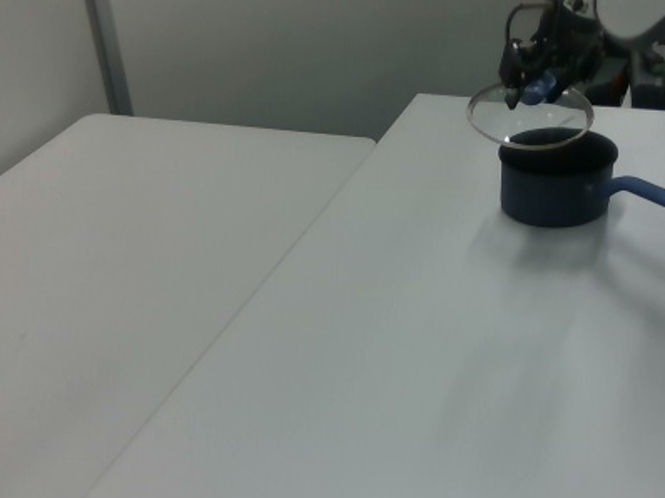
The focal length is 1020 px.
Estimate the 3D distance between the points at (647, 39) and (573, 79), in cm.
27.1
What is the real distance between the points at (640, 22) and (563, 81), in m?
0.296
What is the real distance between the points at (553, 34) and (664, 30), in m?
0.210
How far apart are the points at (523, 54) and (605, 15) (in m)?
0.212
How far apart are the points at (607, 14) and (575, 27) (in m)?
0.157
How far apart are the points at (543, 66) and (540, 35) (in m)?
0.041
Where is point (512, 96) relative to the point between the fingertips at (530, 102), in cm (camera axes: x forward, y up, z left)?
-3.6, -0.1, 3.0
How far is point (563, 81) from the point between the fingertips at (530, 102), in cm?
5.2
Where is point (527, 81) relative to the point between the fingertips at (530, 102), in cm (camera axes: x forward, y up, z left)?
-6.2, 1.1, 1.5
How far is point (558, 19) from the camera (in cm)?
121.6
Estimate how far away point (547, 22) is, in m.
1.234
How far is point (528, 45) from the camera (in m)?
1.261
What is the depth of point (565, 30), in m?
1.220
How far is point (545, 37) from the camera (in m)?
1.244
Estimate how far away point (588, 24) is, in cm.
120.8
